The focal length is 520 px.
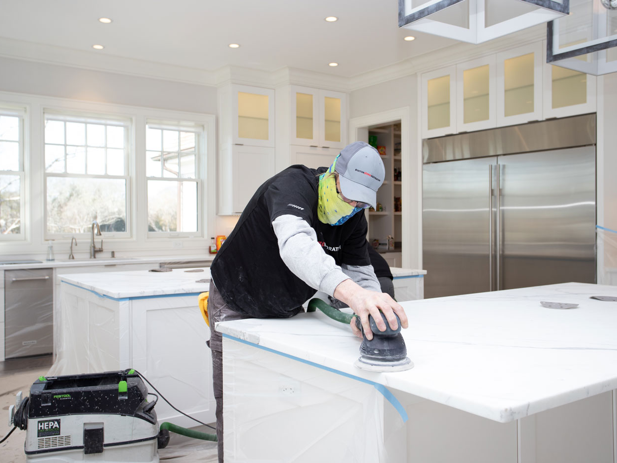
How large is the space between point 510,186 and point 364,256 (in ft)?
9.70

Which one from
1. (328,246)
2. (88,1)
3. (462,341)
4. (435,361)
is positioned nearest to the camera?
(435,361)

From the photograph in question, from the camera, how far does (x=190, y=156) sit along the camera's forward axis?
5.59 meters

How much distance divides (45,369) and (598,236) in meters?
4.10

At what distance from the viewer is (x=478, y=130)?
14.6 feet

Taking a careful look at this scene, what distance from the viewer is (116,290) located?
8.06 feet

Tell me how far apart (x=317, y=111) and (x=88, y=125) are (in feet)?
7.49

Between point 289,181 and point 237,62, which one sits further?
point 237,62

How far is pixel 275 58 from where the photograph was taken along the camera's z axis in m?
4.97

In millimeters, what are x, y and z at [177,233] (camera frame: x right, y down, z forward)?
(-1369, 26, 5450)

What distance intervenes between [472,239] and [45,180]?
12.7 ft

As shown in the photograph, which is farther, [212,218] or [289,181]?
[212,218]

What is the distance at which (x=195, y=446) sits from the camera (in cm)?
247

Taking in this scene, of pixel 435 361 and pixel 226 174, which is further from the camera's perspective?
pixel 226 174

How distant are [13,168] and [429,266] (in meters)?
3.89

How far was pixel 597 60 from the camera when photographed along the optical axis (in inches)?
92.0

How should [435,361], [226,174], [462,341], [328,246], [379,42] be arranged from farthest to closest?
[226,174] → [379,42] → [328,246] → [462,341] → [435,361]

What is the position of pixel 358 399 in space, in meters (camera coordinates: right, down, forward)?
(0.10, 0.34, 1.06)

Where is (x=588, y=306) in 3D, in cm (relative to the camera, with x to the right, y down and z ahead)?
(102, 27, 187)

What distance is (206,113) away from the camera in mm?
5496

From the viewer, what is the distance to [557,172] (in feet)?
12.9

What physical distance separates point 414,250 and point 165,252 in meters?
2.49

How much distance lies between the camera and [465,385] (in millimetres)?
905
